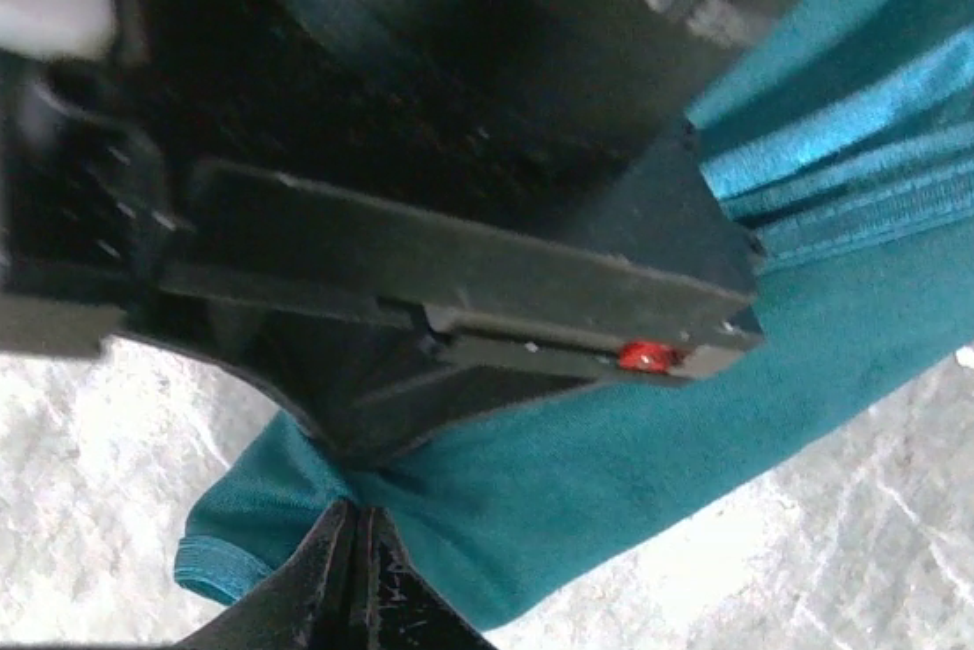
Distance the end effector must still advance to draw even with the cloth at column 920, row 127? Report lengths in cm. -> 4.4 cm.
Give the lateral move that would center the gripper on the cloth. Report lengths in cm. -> It comes to 9.8 cm right.
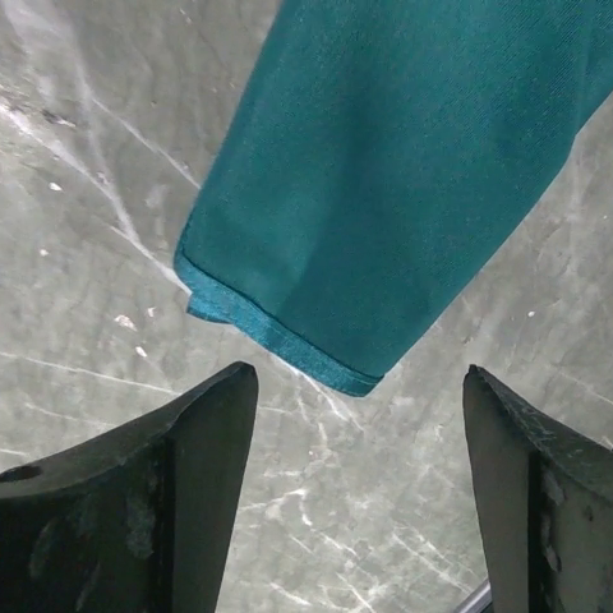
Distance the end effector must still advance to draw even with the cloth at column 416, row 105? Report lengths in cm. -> 5.2 cm.
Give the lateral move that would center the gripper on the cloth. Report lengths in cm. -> It comes to 1.5 cm right.
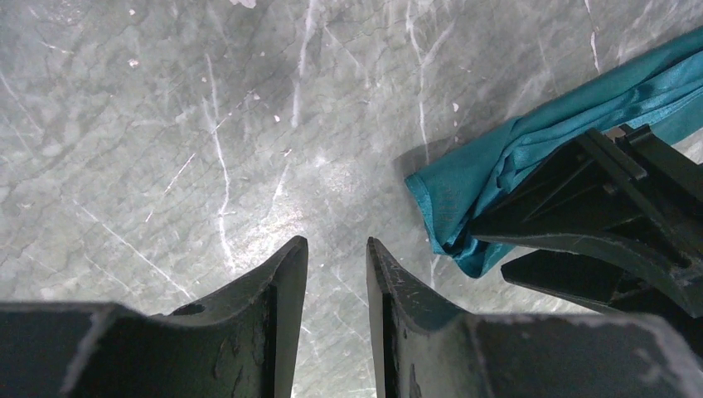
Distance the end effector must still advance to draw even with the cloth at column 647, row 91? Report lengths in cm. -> 12.9 cm.
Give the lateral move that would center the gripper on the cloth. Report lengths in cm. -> It comes to 20.5 cm right.
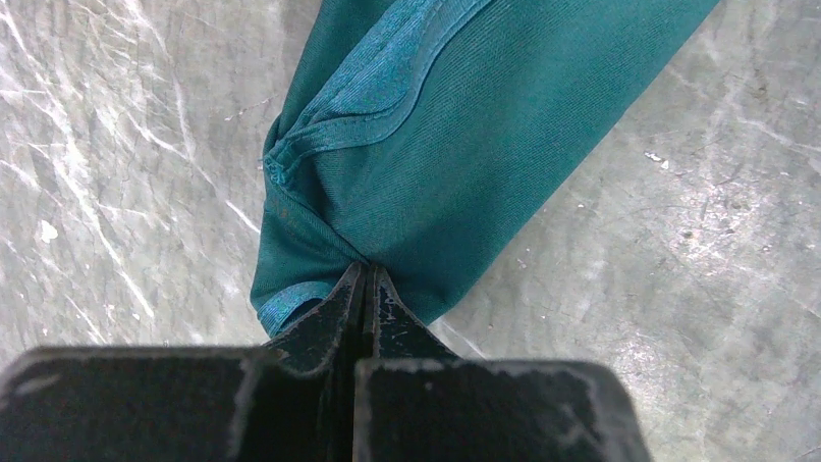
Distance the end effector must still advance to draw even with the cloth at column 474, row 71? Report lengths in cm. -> 2.3 cm.
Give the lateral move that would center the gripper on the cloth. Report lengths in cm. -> It comes to 2.9 cm right.
